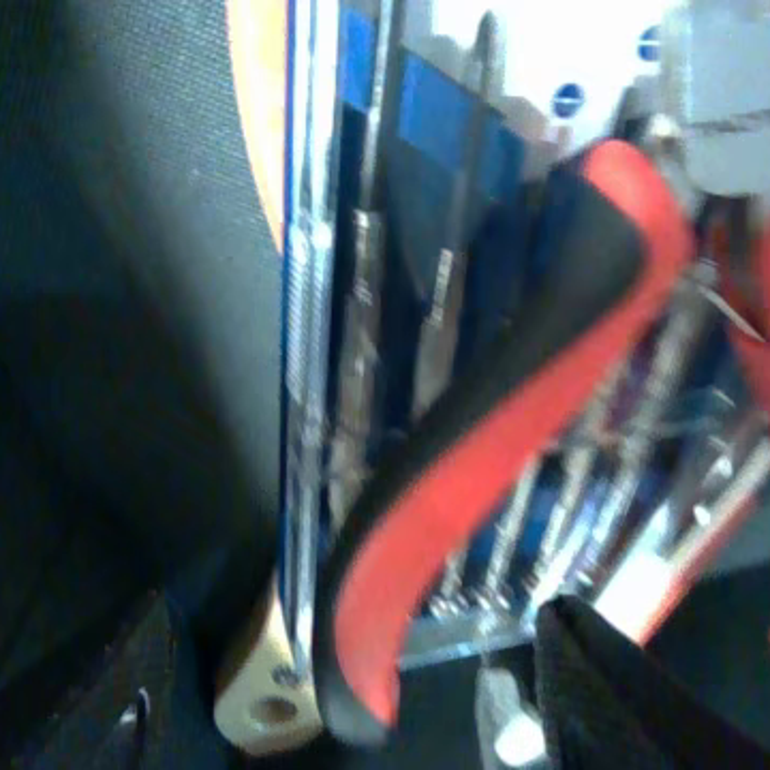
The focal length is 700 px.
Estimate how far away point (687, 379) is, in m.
0.094
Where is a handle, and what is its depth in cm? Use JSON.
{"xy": [507, 407], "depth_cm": 7.2}
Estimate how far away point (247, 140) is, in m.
0.100
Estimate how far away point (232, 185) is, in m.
0.107
